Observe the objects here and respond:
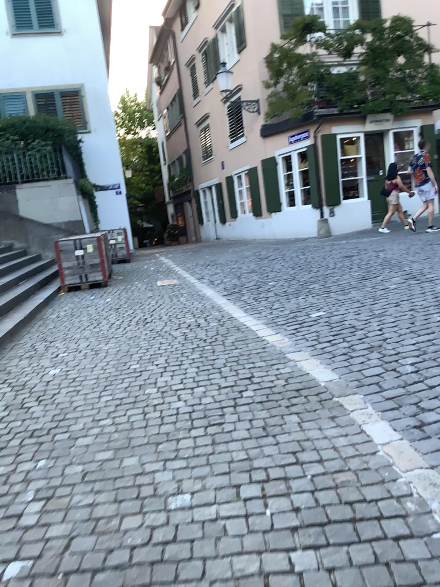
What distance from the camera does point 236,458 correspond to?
7.95 feet

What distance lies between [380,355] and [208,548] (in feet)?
7.16

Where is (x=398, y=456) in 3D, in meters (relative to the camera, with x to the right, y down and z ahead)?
(0.84, 0.79, 2.27)

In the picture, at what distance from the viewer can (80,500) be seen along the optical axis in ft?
7.20

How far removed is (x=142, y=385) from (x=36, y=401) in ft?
2.44

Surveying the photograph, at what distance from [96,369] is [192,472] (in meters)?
1.96

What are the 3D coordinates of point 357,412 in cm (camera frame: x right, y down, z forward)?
(80, 72, 279)

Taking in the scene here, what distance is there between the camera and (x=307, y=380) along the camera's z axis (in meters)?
3.37

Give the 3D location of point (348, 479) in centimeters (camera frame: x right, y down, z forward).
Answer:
(57, 85, 213)

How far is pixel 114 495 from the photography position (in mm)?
2201

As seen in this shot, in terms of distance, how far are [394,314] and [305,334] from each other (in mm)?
842

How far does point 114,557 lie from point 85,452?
91 centimetres

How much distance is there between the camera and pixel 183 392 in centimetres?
338

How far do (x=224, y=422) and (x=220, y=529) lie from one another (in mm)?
967

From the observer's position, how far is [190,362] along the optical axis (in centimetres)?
402

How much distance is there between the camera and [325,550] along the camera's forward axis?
5.67ft

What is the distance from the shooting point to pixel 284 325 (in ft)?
15.7

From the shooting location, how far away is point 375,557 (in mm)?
1670
